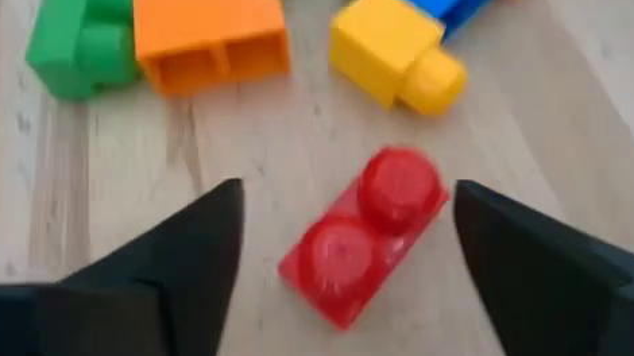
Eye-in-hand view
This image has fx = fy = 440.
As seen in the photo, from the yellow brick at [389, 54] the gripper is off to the left.
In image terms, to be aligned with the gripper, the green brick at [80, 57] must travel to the right.
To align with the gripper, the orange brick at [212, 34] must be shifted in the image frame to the right.
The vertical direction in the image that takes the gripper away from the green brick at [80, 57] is down.
